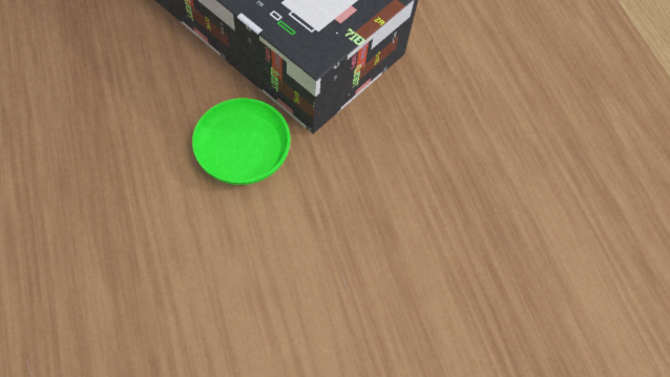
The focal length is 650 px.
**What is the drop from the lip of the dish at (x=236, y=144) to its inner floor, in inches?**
around 0.4 in

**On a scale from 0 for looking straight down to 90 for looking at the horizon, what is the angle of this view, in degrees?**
around 26°

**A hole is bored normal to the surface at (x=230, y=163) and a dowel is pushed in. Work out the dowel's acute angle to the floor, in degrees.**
around 90°

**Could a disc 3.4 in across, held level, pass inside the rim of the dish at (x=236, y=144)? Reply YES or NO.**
NO

